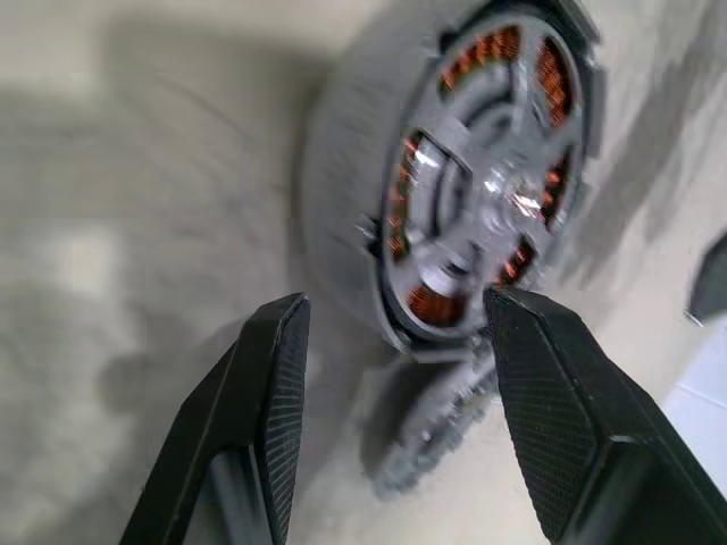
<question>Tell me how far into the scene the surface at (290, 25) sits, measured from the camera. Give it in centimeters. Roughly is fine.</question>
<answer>8 centimetres</answer>
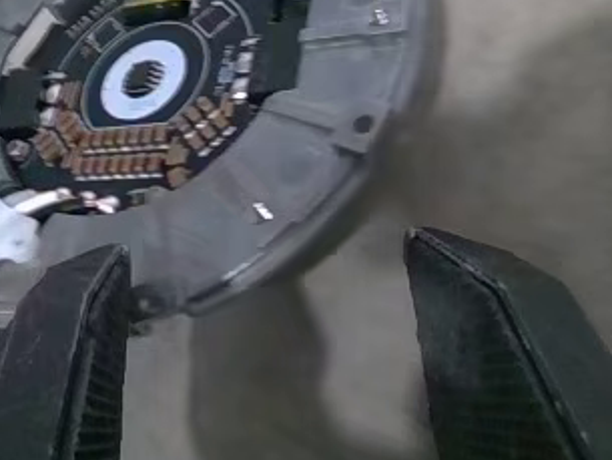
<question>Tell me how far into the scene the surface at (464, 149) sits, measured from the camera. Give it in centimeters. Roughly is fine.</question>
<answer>12 centimetres</answer>
